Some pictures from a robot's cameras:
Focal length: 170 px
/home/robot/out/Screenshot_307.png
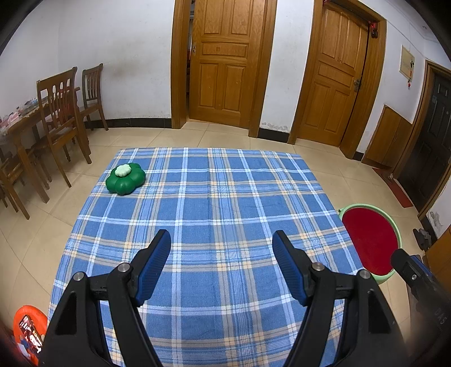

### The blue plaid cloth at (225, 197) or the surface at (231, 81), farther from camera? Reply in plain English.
The surface at (231, 81) is farther.

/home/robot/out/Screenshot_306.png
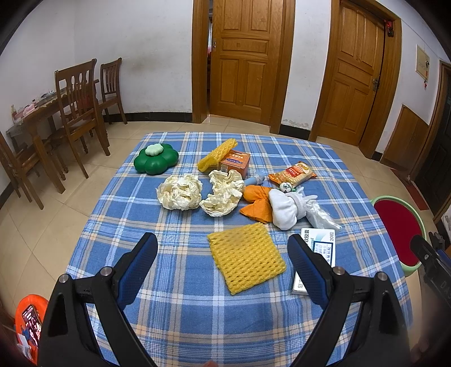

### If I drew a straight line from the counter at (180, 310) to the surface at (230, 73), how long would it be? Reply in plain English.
My estimate is 212.3 cm.

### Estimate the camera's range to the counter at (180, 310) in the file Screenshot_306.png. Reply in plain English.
15.3 cm or so.

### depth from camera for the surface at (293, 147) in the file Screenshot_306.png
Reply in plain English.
42.7 cm, roughly.

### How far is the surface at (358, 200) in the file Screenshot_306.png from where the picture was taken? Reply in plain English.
That's 28.8 cm.

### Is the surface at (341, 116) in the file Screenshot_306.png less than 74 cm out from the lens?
Nope.

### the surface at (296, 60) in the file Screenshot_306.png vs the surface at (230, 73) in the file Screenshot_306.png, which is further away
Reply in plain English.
The surface at (230, 73) in the file Screenshot_306.png lies farther out.

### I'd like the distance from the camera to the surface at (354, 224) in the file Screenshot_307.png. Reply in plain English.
The surface at (354, 224) in the file Screenshot_307.png sits about 38.2 cm away.

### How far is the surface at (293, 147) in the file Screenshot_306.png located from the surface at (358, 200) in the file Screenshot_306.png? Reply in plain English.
I get 21.9 cm.

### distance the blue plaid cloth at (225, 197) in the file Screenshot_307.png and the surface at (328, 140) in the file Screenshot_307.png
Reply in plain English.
Roughly 225.8 cm in a straight line.

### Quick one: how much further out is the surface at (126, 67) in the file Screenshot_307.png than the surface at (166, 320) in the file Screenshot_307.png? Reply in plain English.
Just about 121.5 cm.

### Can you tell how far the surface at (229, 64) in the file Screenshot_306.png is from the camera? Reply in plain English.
162.3 cm or so.

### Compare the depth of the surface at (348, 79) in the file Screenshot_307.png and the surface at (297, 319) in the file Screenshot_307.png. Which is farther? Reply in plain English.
Farther: the surface at (348, 79) in the file Screenshot_307.png

